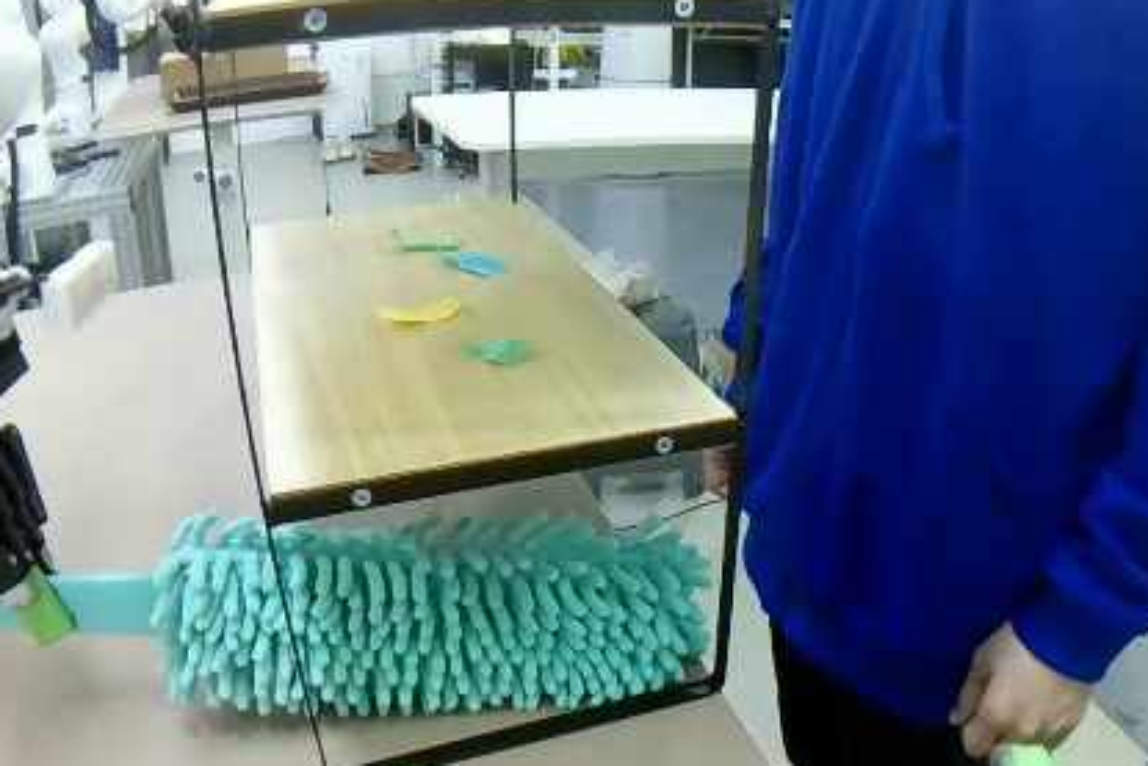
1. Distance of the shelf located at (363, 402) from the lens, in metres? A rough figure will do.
I'd say 0.43 metres.
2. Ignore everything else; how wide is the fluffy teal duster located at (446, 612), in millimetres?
99 millimetres or so.
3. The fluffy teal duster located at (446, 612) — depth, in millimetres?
About 475 millimetres.
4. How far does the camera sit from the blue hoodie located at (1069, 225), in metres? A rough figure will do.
Maybe 0.44 metres.
